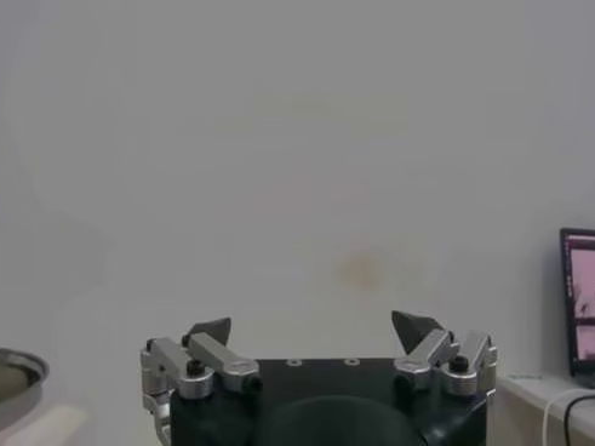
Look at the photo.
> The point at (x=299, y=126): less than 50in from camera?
yep
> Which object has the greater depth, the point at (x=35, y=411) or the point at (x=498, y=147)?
the point at (x=498, y=147)
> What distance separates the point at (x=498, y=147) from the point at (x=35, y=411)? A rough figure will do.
30in
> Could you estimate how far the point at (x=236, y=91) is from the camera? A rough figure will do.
28in
